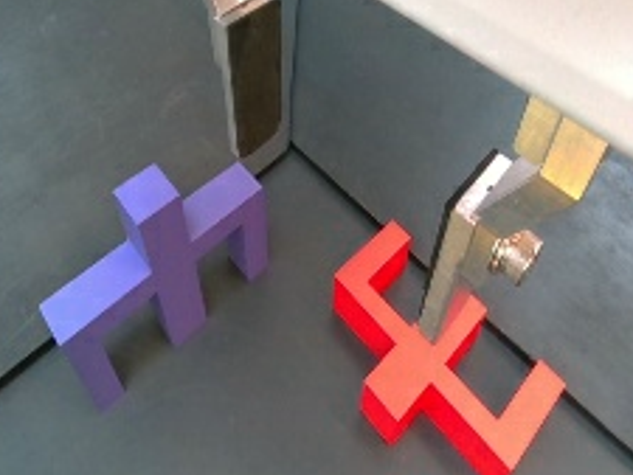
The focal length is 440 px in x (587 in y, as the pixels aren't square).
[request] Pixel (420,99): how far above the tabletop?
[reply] 6.8 centimetres.
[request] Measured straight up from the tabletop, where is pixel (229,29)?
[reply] 22.0 centimetres.
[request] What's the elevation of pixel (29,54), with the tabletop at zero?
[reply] 11.5 centimetres.
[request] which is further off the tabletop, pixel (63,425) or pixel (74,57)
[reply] Pixel (74,57).
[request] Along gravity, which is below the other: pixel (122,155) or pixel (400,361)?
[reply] Pixel (400,361).
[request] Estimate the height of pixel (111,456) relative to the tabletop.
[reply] 0.0 centimetres.
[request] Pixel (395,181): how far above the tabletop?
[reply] 2.9 centimetres.
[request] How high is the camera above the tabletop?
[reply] 28.6 centimetres.
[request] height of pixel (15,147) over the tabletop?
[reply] 8.6 centimetres.
